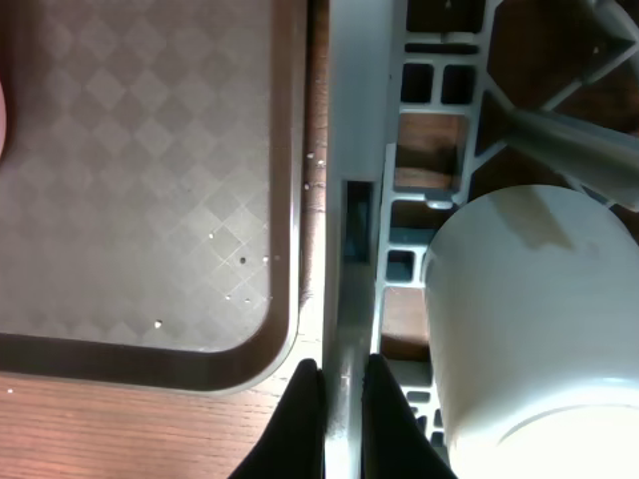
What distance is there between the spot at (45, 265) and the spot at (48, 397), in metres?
0.083 metres

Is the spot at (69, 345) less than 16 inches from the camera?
yes

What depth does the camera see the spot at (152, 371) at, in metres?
0.207 metres

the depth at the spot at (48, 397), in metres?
0.236 metres

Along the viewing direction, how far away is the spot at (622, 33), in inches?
5.2 inches

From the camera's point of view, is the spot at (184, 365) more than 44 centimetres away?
no

